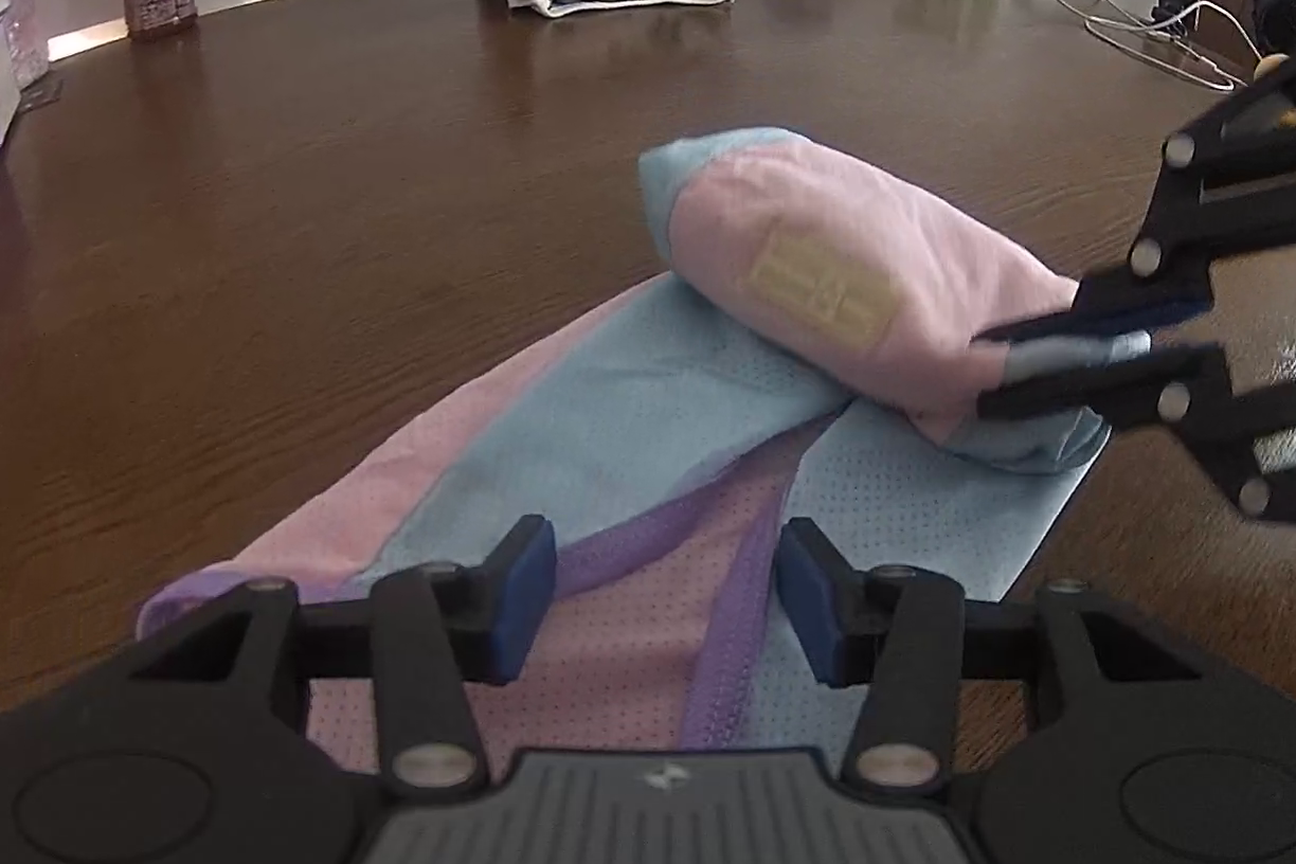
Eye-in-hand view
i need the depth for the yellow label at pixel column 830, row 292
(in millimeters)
Approximately 197 mm.
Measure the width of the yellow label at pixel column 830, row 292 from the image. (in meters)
Approximately 0.020 m.
